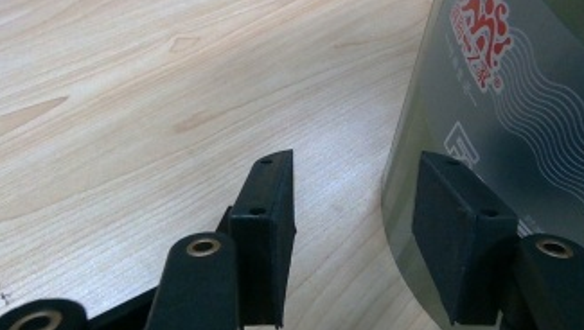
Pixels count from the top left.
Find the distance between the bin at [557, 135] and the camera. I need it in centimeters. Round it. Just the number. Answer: 9
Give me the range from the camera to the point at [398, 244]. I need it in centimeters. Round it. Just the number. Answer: 17
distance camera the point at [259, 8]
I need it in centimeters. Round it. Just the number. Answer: 28
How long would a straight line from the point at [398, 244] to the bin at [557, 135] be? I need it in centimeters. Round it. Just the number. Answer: 10
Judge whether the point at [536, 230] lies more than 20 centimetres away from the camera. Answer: No
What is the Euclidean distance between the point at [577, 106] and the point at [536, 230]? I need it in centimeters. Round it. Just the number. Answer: 3
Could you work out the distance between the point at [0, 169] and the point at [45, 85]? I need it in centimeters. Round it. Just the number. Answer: 6
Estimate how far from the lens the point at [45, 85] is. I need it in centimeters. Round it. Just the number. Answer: 22
